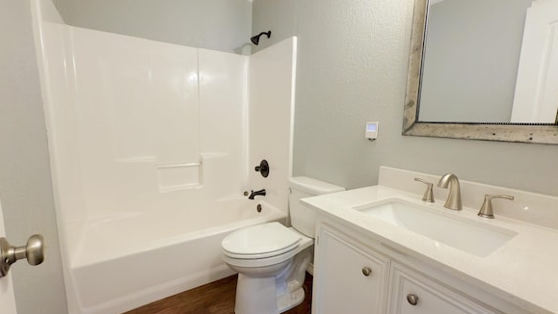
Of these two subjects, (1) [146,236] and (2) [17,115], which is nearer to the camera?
(2) [17,115]

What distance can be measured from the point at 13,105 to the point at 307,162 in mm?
1556

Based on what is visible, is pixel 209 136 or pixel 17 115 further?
pixel 209 136

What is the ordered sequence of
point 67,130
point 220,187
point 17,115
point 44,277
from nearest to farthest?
point 17,115
point 44,277
point 67,130
point 220,187

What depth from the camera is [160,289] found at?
5.30 feet

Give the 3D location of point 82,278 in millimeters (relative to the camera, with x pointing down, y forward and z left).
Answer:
(688, 1399, 1106)

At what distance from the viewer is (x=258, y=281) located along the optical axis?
146 centimetres

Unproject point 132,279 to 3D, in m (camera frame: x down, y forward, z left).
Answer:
(0.75, 1.52, 0.90)

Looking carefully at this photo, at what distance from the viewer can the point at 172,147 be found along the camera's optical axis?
7.42ft

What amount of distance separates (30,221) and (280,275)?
50.8 inches

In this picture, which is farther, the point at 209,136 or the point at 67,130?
the point at 209,136

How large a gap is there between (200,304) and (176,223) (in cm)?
91

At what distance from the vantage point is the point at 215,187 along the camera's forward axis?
251cm

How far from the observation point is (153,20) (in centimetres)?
210

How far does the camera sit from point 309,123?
1.86 metres

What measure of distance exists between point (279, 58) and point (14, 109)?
1693 millimetres

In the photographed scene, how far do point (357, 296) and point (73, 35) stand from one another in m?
2.46

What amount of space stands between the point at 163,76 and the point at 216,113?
0.55 meters

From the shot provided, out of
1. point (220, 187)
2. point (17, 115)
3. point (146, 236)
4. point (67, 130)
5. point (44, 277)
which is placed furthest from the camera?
point (220, 187)

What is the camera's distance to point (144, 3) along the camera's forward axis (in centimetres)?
204

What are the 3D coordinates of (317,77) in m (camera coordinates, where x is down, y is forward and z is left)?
(-0.57, 1.76, -0.28)

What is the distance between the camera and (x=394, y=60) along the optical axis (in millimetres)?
1286

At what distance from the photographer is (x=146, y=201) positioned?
2184 mm
